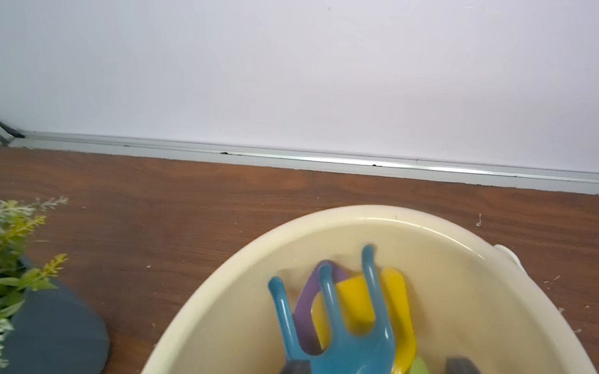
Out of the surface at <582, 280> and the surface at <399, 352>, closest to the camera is the surface at <399, 352>.
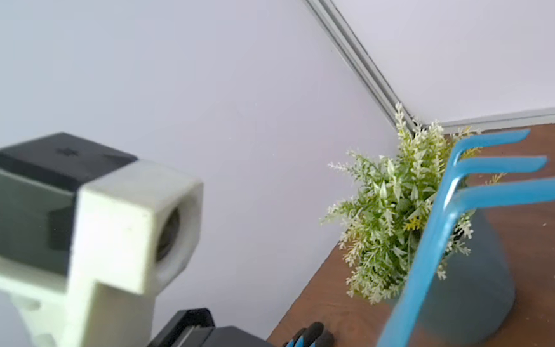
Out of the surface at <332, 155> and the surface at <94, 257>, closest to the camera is the surface at <94, 257>.
